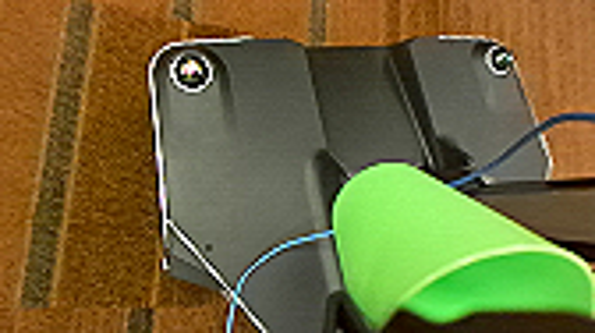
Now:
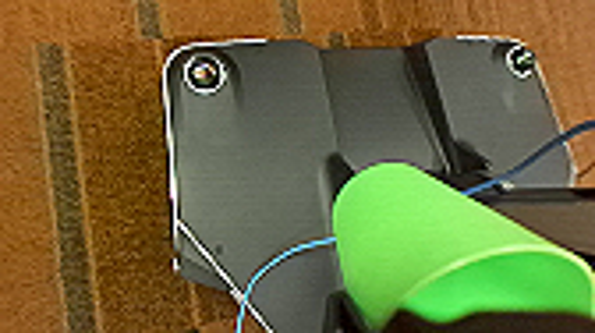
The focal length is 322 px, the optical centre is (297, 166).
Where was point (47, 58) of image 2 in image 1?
[78, 12]
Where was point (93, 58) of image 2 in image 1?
[121, 22]
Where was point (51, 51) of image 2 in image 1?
[83, 7]
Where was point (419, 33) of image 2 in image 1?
hidden
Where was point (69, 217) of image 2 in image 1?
[55, 167]
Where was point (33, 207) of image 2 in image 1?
[24, 148]
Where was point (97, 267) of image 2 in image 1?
[70, 222]
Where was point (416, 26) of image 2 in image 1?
hidden
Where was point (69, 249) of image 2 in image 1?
[47, 198]
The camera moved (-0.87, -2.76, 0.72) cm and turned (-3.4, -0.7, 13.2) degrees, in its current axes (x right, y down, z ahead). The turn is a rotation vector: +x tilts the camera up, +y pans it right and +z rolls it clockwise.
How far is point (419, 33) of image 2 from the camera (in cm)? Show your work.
In image 1: hidden, so can't triangulate
Estimated depth ≈ 86.4 cm
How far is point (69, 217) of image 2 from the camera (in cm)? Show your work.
In image 1: (55, 167)
Lens distortion: small
Without the rotation = (55, 167) rotated by (3.4, 0.7, -13.2) degrees = (66, 202)
Shift in y = 202 - 217 = -15 px
Pixels from centre = 202 - 166 = 36 px
Depth = (focal length × move down - pixels from centre × move ahead) / shift = (322 × (-2.76) - 36 × 0.72) / (-15) = (-888.72 - 25.92) / (-15) = -914.64 / (-15) = 61.0 cm
